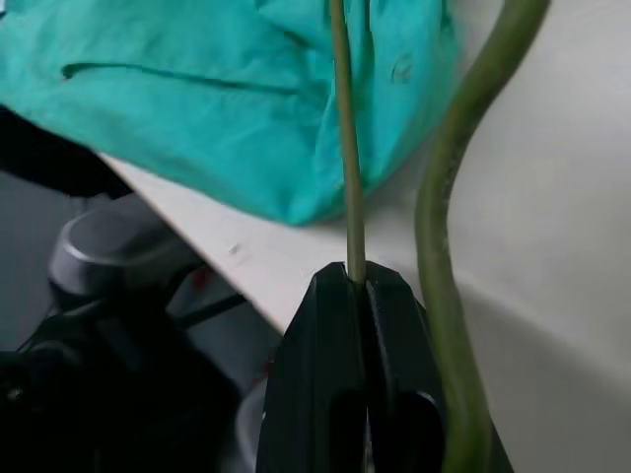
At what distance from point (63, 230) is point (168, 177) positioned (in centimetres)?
26.5

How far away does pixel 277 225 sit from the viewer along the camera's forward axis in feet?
0.504

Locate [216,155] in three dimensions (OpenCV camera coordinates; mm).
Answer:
(-36, -31, 149)

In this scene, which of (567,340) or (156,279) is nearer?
(567,340)

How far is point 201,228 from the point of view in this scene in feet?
0.569

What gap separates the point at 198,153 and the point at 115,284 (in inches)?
10.05

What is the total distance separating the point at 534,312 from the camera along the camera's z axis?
11.1 centimetres

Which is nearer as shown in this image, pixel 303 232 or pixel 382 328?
pixel 382 328

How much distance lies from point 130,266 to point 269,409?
0.339 metres

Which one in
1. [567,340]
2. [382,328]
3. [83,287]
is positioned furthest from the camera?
[83,287]

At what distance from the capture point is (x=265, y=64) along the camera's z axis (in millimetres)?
150

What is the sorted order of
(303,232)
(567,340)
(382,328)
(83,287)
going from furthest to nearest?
(83,287) → (303,232) → (567,340) → (382,328)

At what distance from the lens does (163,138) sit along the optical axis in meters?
0.160

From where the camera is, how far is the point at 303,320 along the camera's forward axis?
7.1 centimetres

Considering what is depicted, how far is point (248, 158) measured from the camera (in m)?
0.144

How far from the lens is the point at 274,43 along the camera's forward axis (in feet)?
0.495

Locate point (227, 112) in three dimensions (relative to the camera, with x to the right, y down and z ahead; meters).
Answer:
(-0.033, -0.049, 0.152)

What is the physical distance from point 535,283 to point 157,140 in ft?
0.487

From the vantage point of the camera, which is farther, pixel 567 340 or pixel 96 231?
pixel 96 231

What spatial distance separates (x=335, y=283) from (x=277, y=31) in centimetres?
11.8

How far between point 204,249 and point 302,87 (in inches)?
3.14

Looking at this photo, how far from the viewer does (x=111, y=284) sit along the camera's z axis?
35.3 centimetres

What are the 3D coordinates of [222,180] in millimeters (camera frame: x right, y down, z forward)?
(-34, -21, 148)
